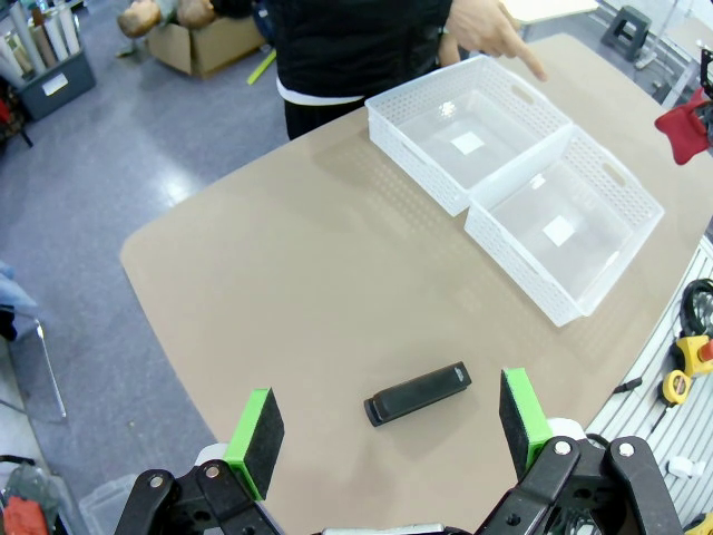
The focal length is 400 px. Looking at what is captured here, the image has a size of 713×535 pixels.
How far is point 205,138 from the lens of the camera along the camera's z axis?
1853 millimetres

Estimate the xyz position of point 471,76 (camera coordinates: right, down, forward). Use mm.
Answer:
(210, -365, 667)

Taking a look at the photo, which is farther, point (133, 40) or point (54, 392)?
point (133, 40)

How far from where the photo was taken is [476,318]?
1.644ft

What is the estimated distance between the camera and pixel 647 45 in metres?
2.36

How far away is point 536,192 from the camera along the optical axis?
1.965 feet

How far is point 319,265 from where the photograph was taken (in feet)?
1.72

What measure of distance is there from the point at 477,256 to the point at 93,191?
76.39 inches

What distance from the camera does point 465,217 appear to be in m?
0.57

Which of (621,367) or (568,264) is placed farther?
(568,264)

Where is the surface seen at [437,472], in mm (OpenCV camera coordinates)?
(90, 224, 415)

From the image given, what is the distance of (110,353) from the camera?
4.432 ft

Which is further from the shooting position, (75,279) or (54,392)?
(75,279)

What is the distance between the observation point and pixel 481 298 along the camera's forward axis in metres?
0.51

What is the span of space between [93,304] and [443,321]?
60.66 inches

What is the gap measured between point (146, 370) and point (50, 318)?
582 mm

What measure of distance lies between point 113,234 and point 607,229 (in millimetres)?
1837
